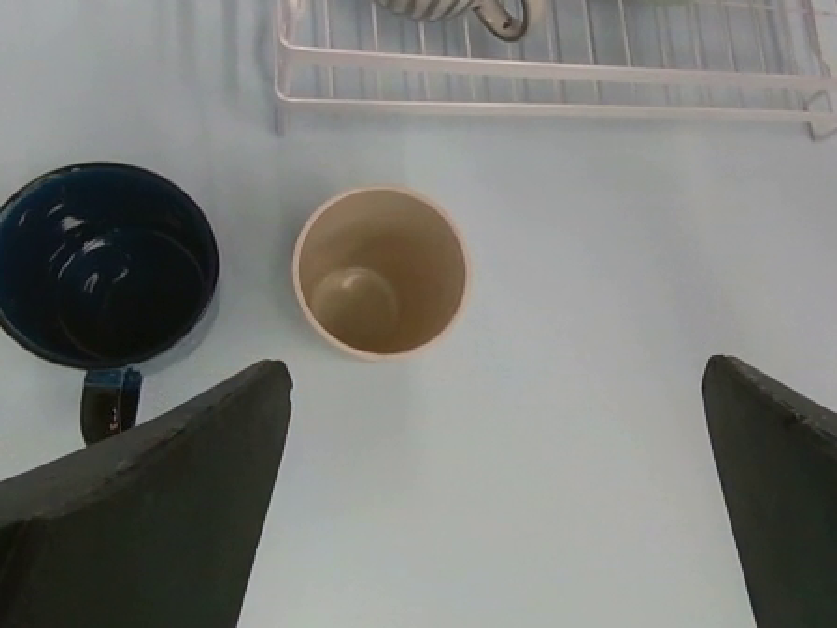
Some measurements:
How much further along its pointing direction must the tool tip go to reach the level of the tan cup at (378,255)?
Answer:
Around 7.4 inches to go.
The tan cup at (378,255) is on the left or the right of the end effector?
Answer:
I'd say left.
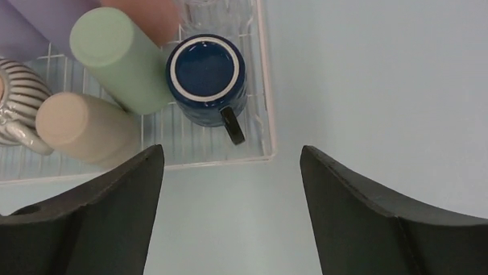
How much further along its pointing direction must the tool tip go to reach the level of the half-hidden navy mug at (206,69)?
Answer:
Around 6.2 inches to go.
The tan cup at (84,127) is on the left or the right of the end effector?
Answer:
I'd say left.
